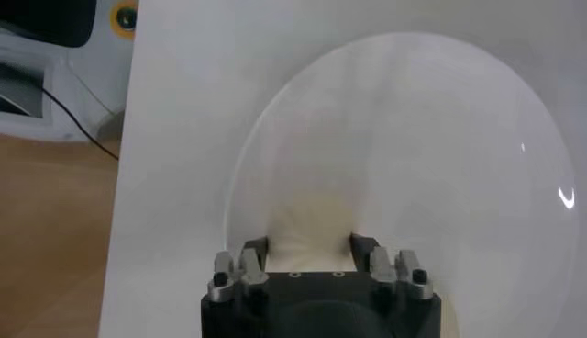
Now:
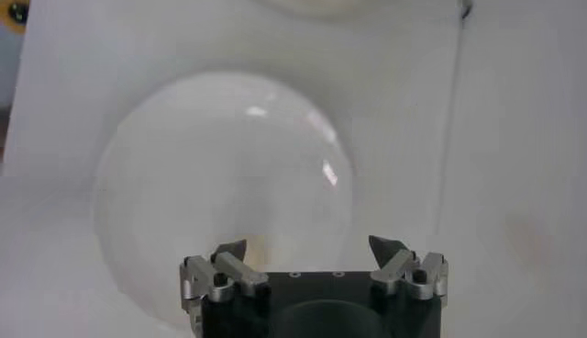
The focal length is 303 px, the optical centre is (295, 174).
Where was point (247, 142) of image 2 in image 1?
[418, 138]
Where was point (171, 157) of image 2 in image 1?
[318, 164]
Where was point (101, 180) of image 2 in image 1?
[234, 200]
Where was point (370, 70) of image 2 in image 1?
out of view
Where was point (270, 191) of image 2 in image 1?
[449, 208]
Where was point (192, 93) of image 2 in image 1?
[349, 69]
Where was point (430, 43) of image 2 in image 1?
out of view
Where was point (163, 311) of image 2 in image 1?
out of view
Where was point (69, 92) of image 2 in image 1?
[189, 80]
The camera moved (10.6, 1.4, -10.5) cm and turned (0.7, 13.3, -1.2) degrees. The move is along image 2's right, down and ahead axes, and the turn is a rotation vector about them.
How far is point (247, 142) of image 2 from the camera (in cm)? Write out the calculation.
In image 1: (418, 138)
Lens distortion: small
With the camera's turn undone = (418, 138) rotated by (-0.7, -13.3, 1.2) degrees = (342, 146)
Disparity in x = 342 - 247 = 95 px
Pixels from centre = 342 - 295 = 47 px
Depth = (focal length * move right - pixels from centre * move ahead) / disparity = (303 * 10.6 - 47 * (-10.5)) / 95 = (3211.8 - (-493.5)) / 95 = 3705.3 / 95 = 39.0 cm
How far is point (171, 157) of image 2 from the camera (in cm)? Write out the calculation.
In image 1: (318, 164)
Lens distortion: small
With the camera's turn undone = (318, 164) rotated by (-0.7, -13.3, 1.2) degrees = (247, 167)
Disparity in x = 247 - 171 = 76 px
Pixels from centre = 247 - 295 = -48 px
Depth = (focal length * move right - pixels from centre * move ahead) / disparity = (303 * 10.6 - (-48) * (-10.5)) / 76 = (3211.8 - 504) / 76 = 2707.8 / 76 = 35.6 cm
